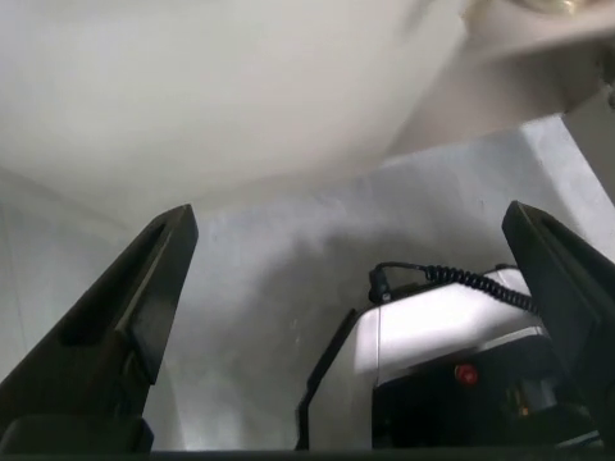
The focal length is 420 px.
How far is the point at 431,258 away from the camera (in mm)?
800

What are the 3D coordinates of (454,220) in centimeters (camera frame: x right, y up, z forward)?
(29.1, 1.9, 81.6)

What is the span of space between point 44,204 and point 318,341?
0.500m

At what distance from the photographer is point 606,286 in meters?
0.103

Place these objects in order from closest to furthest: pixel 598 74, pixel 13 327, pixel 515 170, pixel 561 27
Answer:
pixel 13 327, pixel 561 27, pixel 598 74, pixel 515 170

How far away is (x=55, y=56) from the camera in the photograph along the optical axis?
225 mm

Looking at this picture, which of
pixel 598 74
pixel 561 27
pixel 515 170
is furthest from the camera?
pixel 515 170

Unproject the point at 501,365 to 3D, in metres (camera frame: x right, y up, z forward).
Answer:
(0.254, -0.177, 0.530)

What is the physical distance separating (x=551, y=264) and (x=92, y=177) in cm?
37.7

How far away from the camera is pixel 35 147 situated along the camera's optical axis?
0.306 m

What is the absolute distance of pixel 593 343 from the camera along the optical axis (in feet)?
0.311

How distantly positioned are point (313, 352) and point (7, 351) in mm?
489

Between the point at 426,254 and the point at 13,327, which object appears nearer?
the point at 13,327

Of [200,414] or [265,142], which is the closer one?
[265,142]

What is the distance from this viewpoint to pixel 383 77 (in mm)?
352

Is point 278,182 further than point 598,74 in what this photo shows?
No

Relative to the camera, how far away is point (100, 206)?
0.454 meters

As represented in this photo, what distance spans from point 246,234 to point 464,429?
18.92 inches

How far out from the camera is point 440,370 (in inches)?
21.32

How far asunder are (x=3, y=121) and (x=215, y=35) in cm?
14.8

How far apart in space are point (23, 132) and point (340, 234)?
1.889 feet

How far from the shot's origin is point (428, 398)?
53.0 centimetres

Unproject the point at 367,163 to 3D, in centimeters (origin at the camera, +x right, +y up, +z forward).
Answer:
(8.4, 9.5, 58.7)
